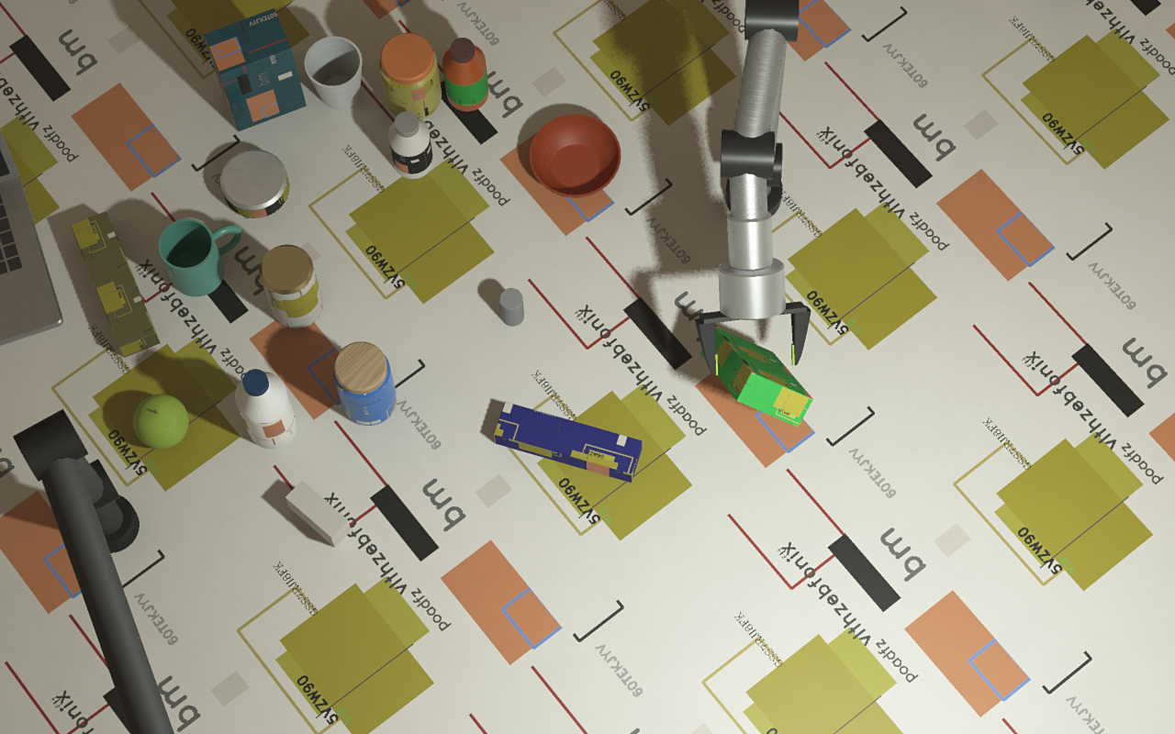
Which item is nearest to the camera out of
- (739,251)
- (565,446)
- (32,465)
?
(32,465)

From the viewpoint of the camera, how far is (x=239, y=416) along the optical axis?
3.138 m

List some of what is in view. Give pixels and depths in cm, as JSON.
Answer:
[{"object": "bottle", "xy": [465, 75], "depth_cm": 319.6}, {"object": "cylinder", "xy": [511, 306], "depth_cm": 312.2}]

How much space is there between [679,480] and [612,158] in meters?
0.435

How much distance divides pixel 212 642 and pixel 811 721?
72.3 cm

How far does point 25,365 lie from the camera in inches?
124.61

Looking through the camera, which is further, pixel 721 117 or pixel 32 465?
pixel 721 117

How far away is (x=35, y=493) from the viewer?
310.6cm

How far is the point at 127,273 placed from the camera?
316.8 centimetres

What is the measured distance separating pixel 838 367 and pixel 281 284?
698mm

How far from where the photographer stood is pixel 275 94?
3.224 metres

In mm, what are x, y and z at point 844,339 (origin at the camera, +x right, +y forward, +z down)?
(322, 3164, -34)

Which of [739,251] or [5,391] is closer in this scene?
[739,251]

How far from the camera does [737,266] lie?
2.895 m

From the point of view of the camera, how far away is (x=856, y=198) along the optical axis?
3.231 meters

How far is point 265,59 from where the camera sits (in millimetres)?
3133

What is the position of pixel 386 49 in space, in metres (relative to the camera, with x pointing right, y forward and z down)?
(-0.254, 3.183, -0.401)

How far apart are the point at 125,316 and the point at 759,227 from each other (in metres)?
0.825
